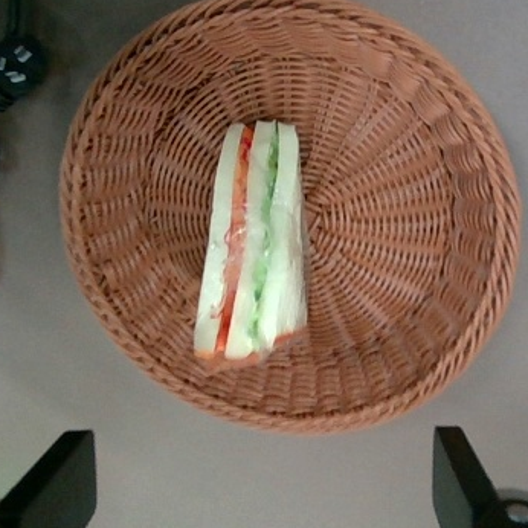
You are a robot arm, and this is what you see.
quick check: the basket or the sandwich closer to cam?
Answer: Of the basket and the sandwich, nearest the camera position is the sandwich.
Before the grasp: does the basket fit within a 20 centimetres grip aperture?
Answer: No.
